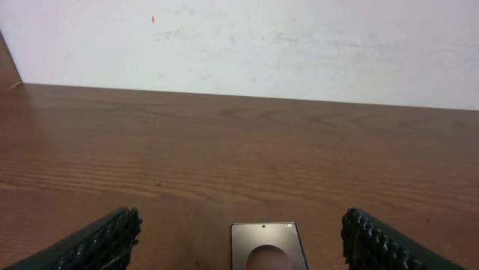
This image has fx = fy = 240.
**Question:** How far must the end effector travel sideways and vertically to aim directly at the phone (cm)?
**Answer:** About 2.7 cm to the right and 14.5 cm down.

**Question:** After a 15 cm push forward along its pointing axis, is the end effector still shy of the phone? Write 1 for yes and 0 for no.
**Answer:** 0

